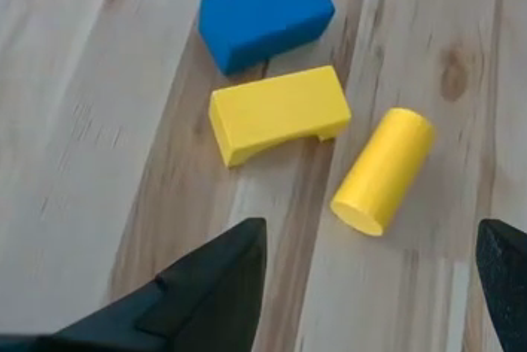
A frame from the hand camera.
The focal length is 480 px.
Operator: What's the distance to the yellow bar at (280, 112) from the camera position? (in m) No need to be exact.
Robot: 0.22 m
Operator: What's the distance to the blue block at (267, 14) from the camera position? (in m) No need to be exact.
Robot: 0.23 m
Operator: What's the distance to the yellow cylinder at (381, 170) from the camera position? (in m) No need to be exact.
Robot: 0.23 m
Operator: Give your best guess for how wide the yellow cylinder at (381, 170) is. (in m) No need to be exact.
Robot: 0.03 m
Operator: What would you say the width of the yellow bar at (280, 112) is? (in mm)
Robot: 30 mm
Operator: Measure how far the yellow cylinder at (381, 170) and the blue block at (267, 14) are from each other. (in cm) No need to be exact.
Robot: 9 cm
